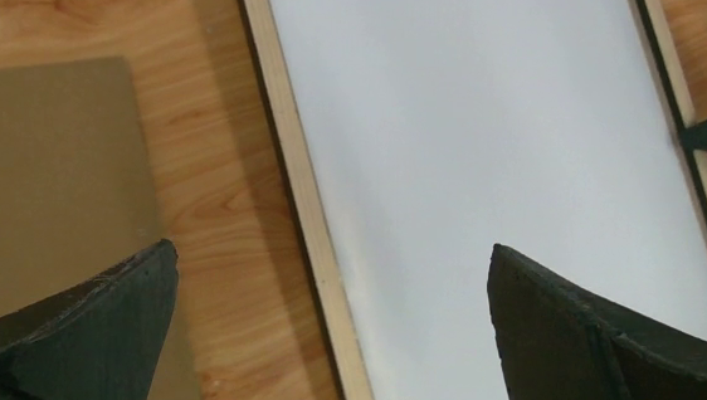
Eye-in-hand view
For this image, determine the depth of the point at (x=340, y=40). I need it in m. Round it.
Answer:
0.36 metres
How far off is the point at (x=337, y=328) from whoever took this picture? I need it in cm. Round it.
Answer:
32 centimetres
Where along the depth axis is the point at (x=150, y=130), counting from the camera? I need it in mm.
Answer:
360 millimetres
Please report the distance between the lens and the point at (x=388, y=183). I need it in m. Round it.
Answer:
0.36 metres
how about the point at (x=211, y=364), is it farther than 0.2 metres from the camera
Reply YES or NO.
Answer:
YES
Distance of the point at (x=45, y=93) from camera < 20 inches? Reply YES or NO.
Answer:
YES
